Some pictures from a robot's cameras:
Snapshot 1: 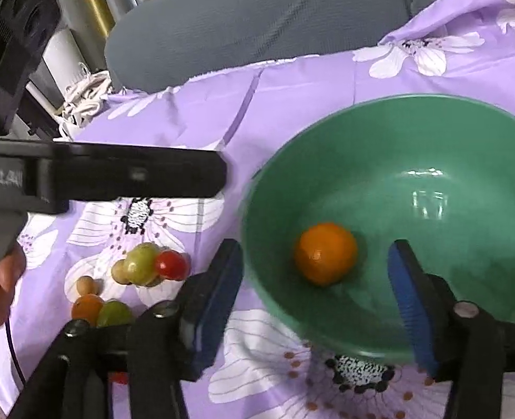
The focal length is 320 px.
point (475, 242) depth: 20 cm.
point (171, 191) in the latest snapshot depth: 12 cm.
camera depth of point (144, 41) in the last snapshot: 69 cm.
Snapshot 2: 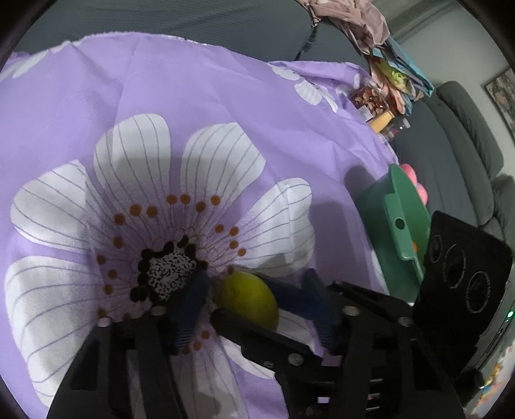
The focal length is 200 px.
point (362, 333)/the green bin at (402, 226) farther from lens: The green bin at (402, 226).
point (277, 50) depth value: 34 cm.
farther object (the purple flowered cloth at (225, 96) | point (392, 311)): The purple flowered cloth at (225, 96).
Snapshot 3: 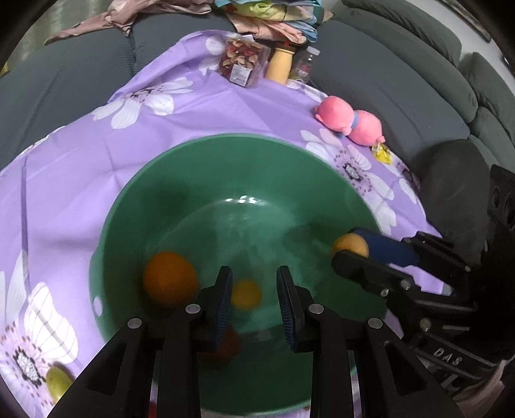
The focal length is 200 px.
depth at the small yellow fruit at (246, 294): 16 cm.
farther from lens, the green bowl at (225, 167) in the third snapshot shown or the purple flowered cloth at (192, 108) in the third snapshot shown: The purple flowered cloth.
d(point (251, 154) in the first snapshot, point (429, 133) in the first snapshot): 18 cm.
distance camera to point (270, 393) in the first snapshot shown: 16 cm.
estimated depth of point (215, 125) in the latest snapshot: 27 cm.
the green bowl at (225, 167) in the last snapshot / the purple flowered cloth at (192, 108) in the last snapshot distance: 19 cm.
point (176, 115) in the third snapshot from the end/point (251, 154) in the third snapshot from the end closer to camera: Point (251, 154) in the third snapshot from the end.
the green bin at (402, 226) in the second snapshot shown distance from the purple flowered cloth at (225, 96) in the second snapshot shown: 23 cm.
